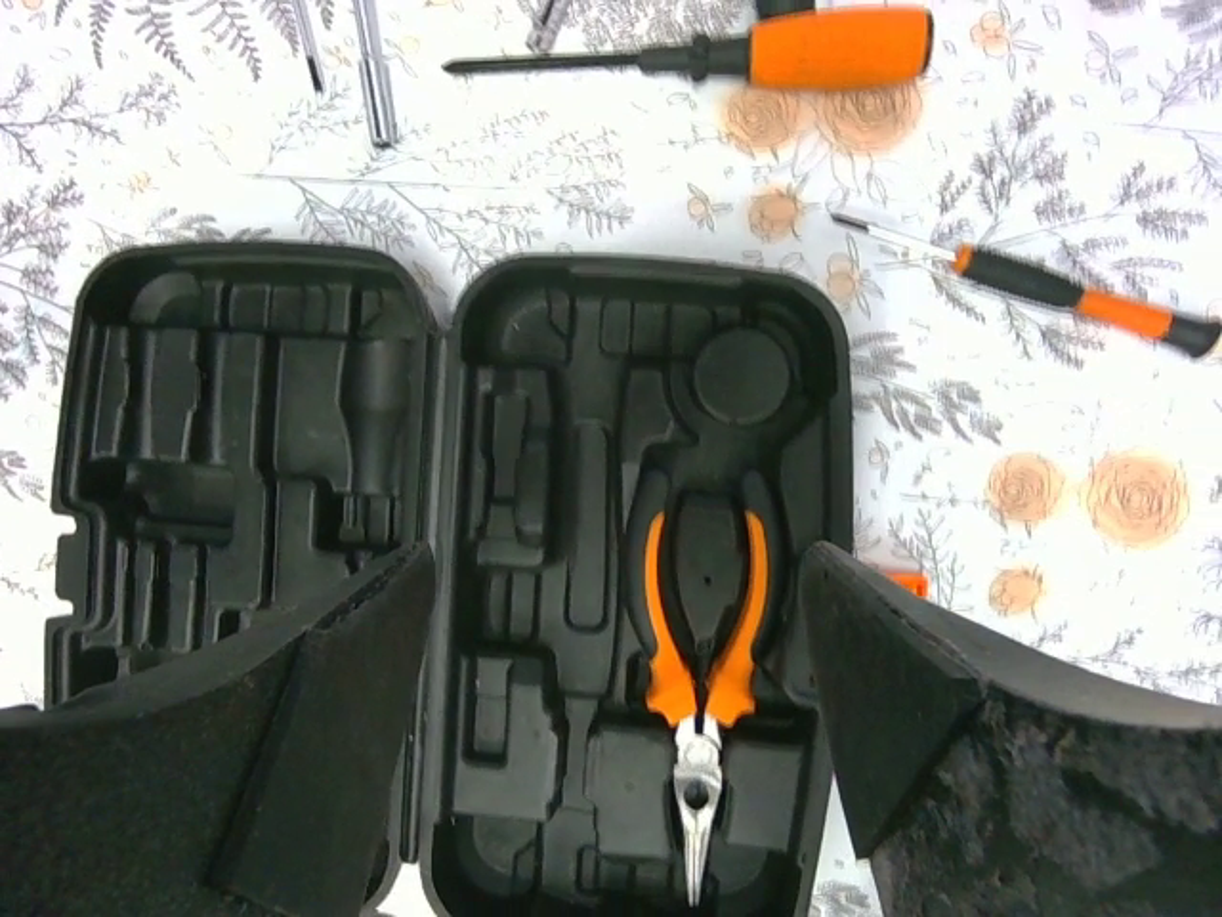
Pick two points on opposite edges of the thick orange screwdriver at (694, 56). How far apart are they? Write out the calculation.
True size ~ 18.5 cm
Opposite edges: (445, 69), (930, 44)
Apparent size = sqrt((930 - 445)**2 + (69 - 44)**2) = 486 px
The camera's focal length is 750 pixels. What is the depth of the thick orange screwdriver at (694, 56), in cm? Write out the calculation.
Depth = focal length * true size / apparent size = 750 * 18.5 / 486 = 28.5 cm
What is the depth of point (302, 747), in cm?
8.8
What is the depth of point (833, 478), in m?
0.259
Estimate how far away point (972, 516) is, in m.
0.286
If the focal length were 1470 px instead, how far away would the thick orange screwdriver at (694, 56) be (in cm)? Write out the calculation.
Depth = focal length * true size / apparent size = 1470 * 18.5 / 486 = 56.0 cm
